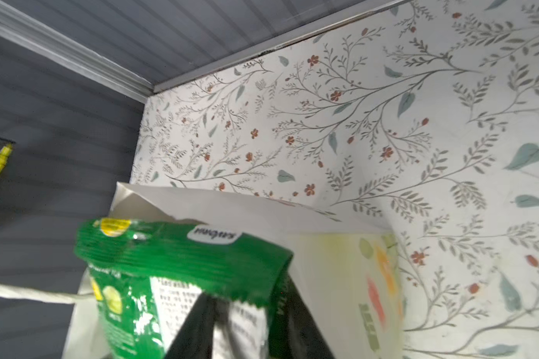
jaw alignment to the green packet ... left: 34 millimetres and up: 13 millimetres
fingertip plane to the green packet ... 7 millimetres
